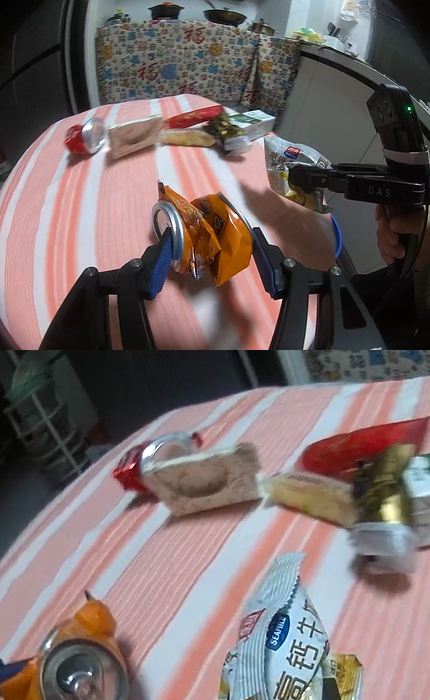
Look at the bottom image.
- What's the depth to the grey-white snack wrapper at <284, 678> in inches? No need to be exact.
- 4 inches
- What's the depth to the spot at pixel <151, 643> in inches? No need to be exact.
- 9 inches
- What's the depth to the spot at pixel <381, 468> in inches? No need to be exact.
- 8 inches
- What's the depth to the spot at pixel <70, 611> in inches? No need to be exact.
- 12 inches
